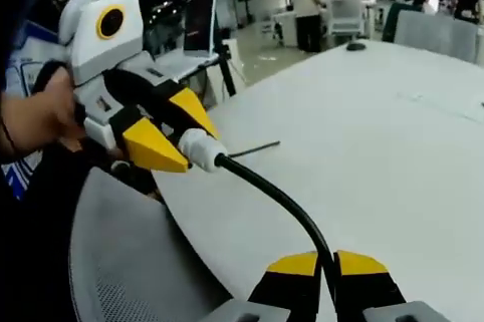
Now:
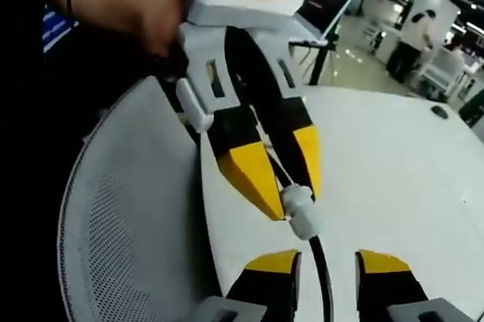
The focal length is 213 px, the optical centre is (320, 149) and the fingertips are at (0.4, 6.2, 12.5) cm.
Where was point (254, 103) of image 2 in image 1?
[138, 103]
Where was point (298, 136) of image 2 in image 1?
[175, 100]
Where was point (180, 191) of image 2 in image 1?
[166, 242]
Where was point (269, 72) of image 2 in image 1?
[141, 79]
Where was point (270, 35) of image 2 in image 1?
[134, 59]
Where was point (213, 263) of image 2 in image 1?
[223, 286]
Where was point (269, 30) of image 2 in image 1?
[132, 57]
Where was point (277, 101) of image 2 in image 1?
[151, 90]
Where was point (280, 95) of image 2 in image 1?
[152, 86]
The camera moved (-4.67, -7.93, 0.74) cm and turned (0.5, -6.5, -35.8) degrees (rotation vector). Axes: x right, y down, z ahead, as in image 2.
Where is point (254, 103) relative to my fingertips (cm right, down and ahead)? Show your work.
Match in image 1: (138, 103)
Lens distortion: too large to triangulate
Depth by eye ≈ 14.5 cm
Right of the camera ≈ -4.7 cm
Down from the camera ≈ -3.3 cm
Offset = (right, down, depth) - fingertips = (-4.7, -3.3, 14.5) - (0.4, 6.2, 12.5) = (-5.1, -9.5, 2.0) cm
Between the fingers? no
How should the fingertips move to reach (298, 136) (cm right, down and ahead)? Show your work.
Match in image 1: (175, 100)
Lens distortion: too large to triangulate
Depth by eye ≈ 13.3 cm
Right of the camera = (x - centre x) · depth / focal length = (298 - 320) · 13.3 / 213 = -1.4 cm
Down from the camera = (y - centre y) · depth / focal length = (136 - 149) · 13.3 / 213 = -0.8 cm
Offset = (right, down, depth) - fingertips = (-1.4, -0.8, 13.3) - (0.4, 6.2, 12.5) = (-1.8, -7.0, 0.8) cm
Between the fingers? no
